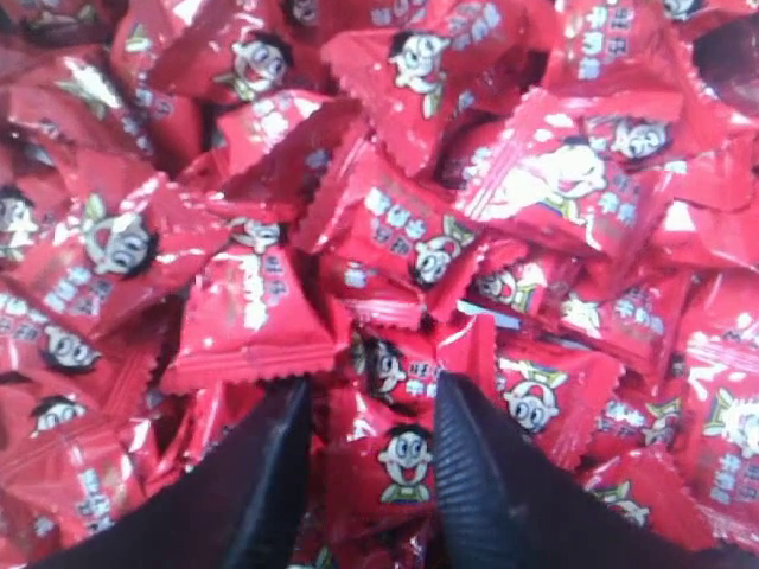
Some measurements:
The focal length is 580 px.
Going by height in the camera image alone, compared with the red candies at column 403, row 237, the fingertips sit lower.
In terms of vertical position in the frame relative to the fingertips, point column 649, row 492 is further down.
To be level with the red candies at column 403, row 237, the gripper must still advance 8 mm.
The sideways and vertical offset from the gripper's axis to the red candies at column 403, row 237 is 6 mm right and 36 mm up.
